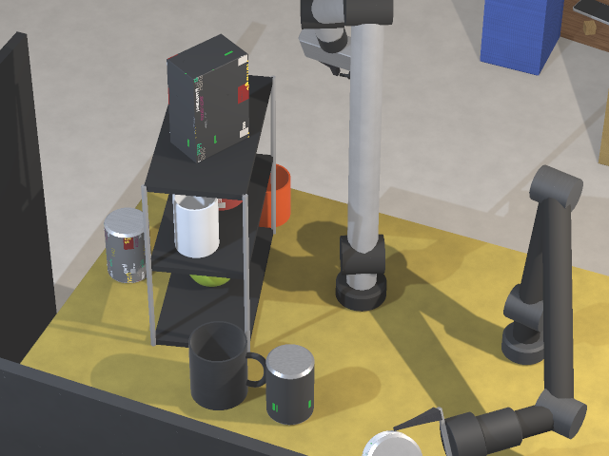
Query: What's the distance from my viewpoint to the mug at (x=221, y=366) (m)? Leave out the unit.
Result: 2.96
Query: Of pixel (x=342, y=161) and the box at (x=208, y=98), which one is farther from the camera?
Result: pixel (x=342, y=161)
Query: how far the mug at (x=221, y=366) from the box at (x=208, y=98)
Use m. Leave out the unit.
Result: 0.41
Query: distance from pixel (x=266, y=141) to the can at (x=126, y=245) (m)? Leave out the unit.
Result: 1.46
